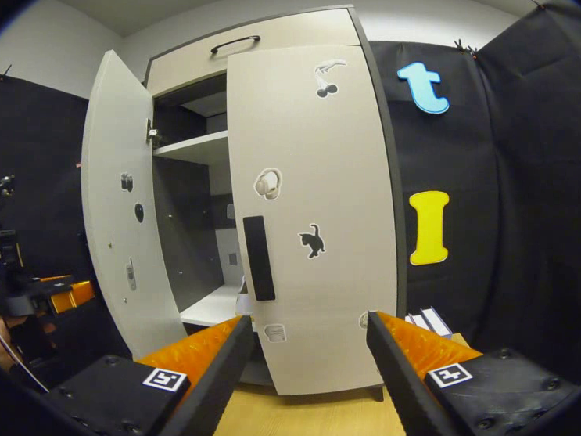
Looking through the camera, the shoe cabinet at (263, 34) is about 392 mm away.
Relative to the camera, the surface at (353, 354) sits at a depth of 411 mm.
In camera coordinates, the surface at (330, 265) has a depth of 395 mm.
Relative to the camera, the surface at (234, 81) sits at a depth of 369 mm.
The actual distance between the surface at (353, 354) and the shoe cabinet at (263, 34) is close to 761 mm.
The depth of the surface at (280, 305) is 406 mm.
